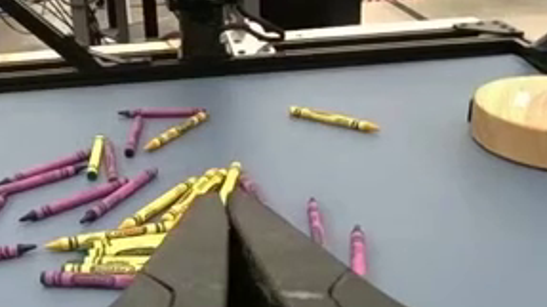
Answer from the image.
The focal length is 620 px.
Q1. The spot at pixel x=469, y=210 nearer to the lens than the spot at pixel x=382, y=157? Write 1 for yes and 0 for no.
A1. 1

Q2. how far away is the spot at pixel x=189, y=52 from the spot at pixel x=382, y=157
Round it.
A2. About 31 centimetres.

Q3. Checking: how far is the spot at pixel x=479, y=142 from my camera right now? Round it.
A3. That's 56 centimetres.

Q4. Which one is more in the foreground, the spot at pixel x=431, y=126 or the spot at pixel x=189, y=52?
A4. The spot at pixel x=431, y=126 is nearer the lens.

